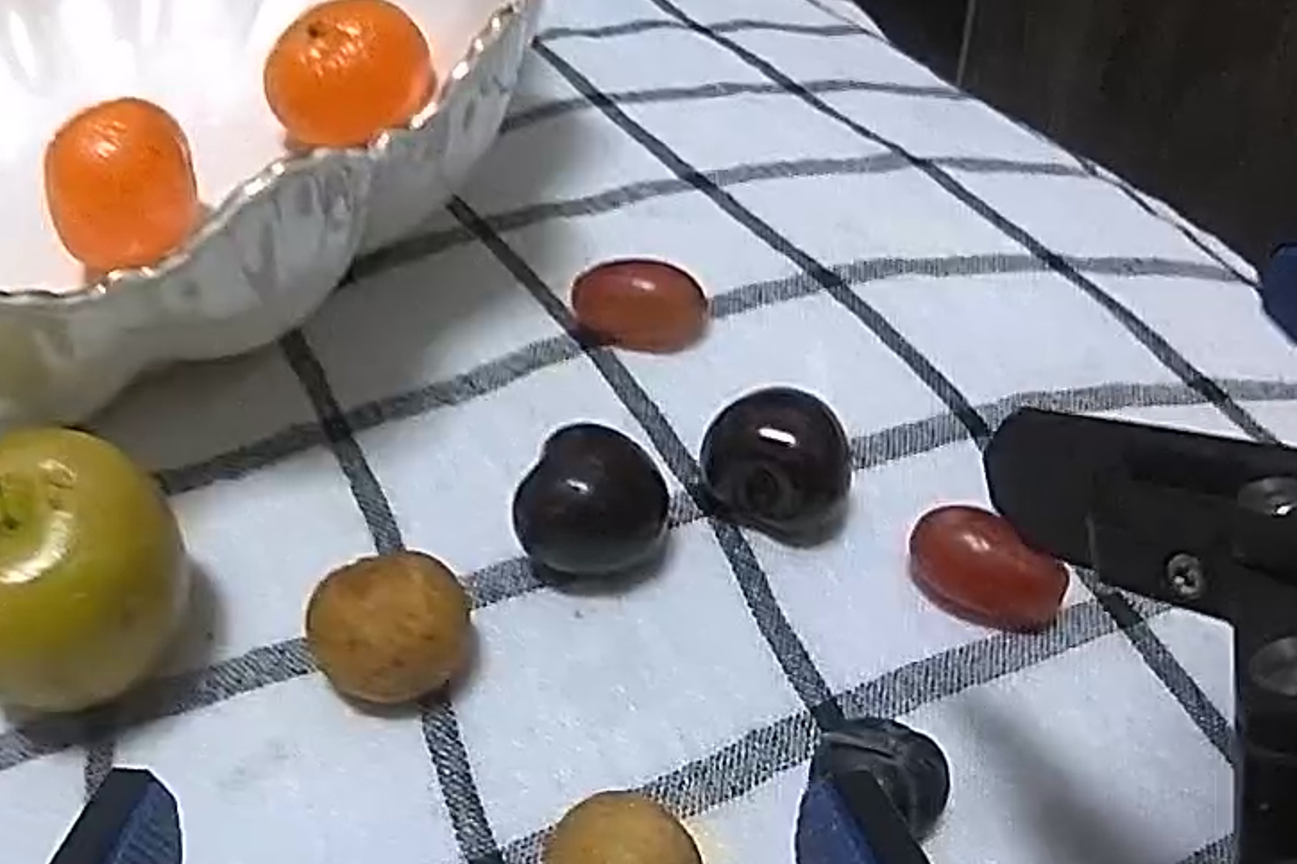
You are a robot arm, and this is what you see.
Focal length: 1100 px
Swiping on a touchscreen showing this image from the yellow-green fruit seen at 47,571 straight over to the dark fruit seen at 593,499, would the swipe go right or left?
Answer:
right
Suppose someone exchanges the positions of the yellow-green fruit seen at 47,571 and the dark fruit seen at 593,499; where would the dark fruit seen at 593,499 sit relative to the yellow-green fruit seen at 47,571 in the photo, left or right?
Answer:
left
